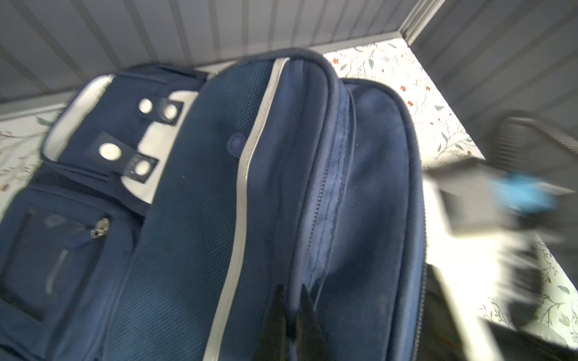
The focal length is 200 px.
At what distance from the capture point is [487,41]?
0.453 metres

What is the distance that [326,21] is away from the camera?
17.59 inches

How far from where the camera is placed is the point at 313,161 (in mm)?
88

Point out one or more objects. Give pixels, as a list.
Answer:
- student bag [187, 219]

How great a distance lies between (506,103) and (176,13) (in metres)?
0.684

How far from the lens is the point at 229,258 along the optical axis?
0.112 metres

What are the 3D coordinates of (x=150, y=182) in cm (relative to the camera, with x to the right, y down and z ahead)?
(-15.4, 0.3, 22.6)

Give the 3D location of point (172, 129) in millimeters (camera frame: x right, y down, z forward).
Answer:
(-144, -58, 250)

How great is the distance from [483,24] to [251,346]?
2.288 ft

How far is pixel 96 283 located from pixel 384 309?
0.257 metres

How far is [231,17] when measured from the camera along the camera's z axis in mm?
355

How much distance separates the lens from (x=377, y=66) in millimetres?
488

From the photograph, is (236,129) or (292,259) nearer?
(292,259)

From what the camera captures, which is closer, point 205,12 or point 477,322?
point 477,322

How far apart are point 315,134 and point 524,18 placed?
606mm

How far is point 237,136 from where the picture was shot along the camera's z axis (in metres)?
0.127

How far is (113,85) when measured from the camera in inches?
9.72

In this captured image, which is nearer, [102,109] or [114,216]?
[114,216]
